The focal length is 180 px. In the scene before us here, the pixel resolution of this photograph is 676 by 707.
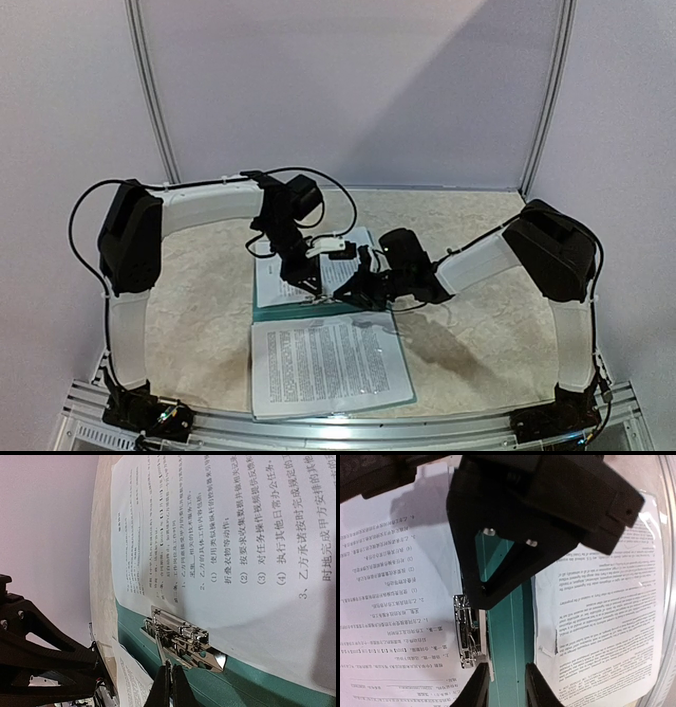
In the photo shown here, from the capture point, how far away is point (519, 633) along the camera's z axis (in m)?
0.159

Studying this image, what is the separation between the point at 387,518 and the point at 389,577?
0.056m

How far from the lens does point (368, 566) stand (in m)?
0.133

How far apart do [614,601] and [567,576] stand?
7.0 centimetres

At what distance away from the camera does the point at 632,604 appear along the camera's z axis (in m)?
0.178

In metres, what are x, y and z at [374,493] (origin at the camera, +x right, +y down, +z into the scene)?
(-0.061, -0.040, 0.060)

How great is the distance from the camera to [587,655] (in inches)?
6.73

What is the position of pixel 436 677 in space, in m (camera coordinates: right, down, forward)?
(-0.068, 0.095, 0.148)

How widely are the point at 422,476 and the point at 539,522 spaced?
5.28 inches

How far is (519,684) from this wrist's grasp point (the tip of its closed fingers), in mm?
90

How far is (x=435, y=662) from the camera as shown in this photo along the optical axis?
0.481ft

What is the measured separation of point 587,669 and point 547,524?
17.7 cm

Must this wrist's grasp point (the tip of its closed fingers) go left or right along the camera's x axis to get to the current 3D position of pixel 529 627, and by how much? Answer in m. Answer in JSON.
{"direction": "right", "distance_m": 0.021}

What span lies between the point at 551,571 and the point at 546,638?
0.063 metres

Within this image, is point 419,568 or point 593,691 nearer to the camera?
point 419,568

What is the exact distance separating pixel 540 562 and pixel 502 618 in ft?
0.262

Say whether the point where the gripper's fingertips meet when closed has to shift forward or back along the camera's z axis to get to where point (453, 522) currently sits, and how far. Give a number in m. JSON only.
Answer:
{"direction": "back", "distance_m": 0.026}

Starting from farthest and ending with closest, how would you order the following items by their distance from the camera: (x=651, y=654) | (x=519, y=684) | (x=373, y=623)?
(x=651, y=654) > (x=519, y=684) > (x=373, y=623)

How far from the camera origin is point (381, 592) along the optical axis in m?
0.137

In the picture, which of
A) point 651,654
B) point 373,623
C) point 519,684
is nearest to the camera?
point 373,623

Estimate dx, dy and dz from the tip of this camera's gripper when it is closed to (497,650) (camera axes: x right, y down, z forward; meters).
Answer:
(-0.008, 0.012, 0.063)

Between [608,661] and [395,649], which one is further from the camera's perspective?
[608,661]

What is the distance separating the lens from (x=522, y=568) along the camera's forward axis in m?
0.098

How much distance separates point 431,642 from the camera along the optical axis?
14.5 centimetres

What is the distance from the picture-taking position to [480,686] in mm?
68

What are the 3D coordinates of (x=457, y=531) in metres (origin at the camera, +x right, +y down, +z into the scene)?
(-0.020, -0.020, 0.069)

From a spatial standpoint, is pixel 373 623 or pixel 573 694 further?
pixel 573 694
